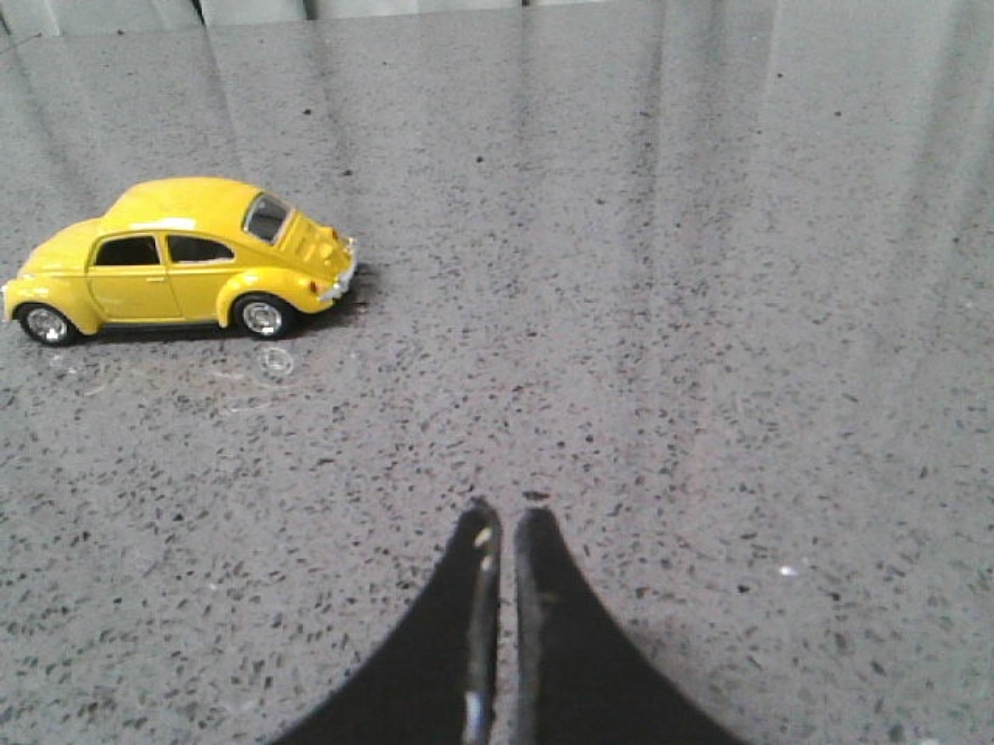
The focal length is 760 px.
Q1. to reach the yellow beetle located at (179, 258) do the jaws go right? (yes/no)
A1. no

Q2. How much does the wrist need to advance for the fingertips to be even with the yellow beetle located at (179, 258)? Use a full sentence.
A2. Moving straight along its axis, the tool tip reaches the level of the yellow beetle located at (179, 258) after 12.8 centimeters.

